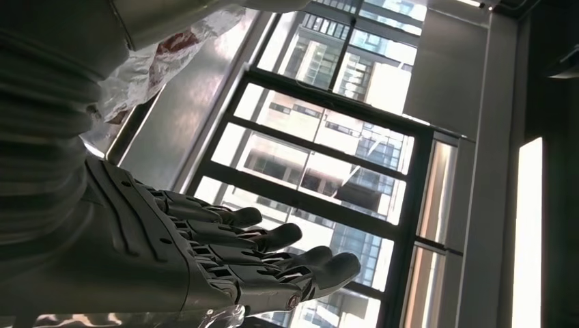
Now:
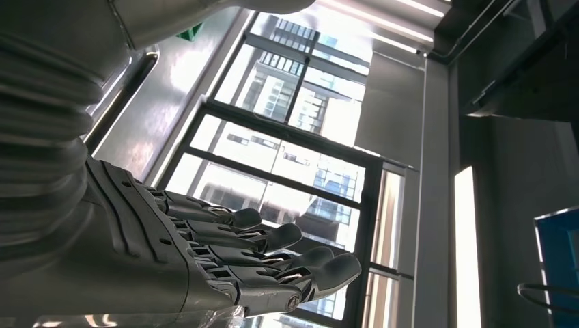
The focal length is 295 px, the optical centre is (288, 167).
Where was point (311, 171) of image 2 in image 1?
[354, 140]
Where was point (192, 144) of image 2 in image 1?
[235, 113]
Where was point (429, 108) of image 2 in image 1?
[491, 71]
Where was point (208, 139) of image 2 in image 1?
[251, 108]
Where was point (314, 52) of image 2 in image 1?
[361, 13]
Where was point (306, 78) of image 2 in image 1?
[351, 42]
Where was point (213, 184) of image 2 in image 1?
[256, 153]
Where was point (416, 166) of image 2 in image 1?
[471, 136]
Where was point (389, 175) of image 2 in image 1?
[440, 145]
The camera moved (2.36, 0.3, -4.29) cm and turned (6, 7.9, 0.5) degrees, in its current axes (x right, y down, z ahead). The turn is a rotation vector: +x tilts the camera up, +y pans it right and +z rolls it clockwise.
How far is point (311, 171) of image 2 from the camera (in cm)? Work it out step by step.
Same point in image 1: (354, 140)
Lens distortion: small
With the camera's turn undone = (354, 140) rotated by (-6, -7.9, -0.5) degrees = (312, 171)
Shift in x = 312 - 311 = 1 px, too small to triangulate
Depth by eye ≈ 390.6 cm
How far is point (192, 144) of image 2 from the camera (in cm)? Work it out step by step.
Same point in image 1: (235, 113)
Lens distortion: small
With the camera's turn undone = (235, 113) rotated by (-6, -7.9, -0.5) degrees = (192, 144)
Shift in x = 192 - 192 = 0 px, too small to triangulate
Depth by eye ≈ 370.9 cm
